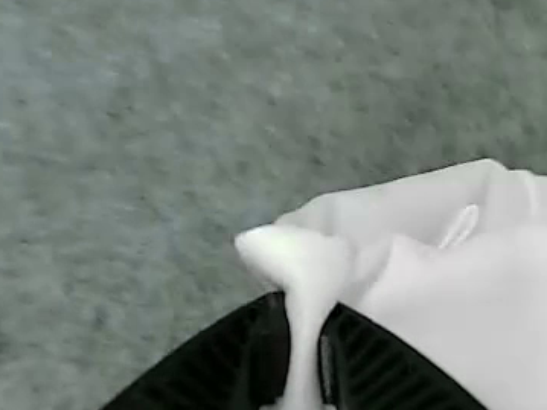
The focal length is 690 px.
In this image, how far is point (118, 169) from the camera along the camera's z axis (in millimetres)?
231

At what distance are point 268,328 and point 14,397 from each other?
130 mm

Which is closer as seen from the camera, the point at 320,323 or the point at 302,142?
the point at 320,323

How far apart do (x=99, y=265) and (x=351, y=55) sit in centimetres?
11.3

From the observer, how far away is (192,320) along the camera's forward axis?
0.755 ft

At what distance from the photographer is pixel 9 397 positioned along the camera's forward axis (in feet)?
0.719

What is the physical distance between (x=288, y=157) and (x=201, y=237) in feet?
0.133

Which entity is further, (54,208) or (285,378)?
(54,208)

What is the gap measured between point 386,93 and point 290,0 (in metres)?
0.048

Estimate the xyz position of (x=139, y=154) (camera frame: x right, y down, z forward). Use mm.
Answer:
(-44, -17, 232)

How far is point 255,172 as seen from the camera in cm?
23.8

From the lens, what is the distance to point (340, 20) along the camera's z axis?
0.250 meters

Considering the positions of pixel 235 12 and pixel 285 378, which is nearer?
pixel 285 378

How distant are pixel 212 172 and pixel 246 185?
1.2cm

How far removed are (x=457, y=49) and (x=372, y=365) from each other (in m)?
0.176

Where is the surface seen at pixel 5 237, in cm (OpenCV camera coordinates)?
(-8.3, 1.0, 22.3)

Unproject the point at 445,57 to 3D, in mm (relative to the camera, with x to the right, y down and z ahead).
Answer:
(65, -56, 257)

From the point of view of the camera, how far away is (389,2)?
0.254 m

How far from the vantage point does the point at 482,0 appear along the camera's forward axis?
0.859 ft

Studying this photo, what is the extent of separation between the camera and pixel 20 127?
0.227 metres

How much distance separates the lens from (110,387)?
0.224m
